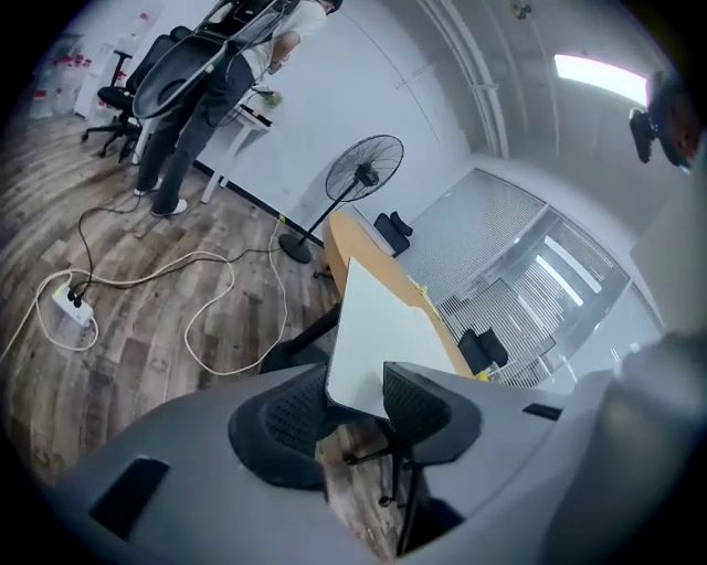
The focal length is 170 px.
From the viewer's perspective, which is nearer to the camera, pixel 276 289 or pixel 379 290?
pixel 379 290

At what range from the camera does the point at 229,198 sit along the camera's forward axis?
1300mm

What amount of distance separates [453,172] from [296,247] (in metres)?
2.315

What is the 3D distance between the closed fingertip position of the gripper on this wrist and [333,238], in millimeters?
199

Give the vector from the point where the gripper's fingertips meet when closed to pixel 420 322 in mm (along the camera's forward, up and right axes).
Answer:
(151, -15, 101)

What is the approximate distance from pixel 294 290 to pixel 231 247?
1.826ft

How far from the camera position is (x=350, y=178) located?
4.520ft

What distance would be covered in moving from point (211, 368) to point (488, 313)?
188.3 cm

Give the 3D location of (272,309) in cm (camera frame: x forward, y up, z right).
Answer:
(96.3, -17.5, -50.7)

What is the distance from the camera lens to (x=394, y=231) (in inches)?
72.47

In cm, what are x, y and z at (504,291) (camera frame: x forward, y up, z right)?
(117.0, -9.2, 131.8)

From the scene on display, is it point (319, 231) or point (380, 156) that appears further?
point (319, 231)

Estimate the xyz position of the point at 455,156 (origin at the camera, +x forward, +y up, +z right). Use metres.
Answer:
(1.740, 1.713, 1.382)

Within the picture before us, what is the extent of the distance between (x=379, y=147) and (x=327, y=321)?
1486mm

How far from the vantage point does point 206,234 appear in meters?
0.869

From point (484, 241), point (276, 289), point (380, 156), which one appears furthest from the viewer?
point (484, 241)

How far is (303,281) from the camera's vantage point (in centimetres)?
140.3

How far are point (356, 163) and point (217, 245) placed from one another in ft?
4.206

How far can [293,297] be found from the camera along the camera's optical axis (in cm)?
117.9

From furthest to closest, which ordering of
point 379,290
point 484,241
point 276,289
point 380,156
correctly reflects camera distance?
point 484,241 > point 380,156 > point 276,289 > point 379,290

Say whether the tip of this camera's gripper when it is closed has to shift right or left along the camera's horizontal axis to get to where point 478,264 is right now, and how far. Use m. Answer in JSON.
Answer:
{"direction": "right", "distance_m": 1.178}

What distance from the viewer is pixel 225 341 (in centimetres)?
62.9

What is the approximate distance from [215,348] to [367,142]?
1.797 meters

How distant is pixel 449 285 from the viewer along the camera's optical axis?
149.2cm

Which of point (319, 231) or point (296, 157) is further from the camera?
point (319, 231)

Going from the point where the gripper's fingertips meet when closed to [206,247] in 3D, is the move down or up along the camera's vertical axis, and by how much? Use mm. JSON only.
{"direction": "up", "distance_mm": 263}

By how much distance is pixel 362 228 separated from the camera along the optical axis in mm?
707
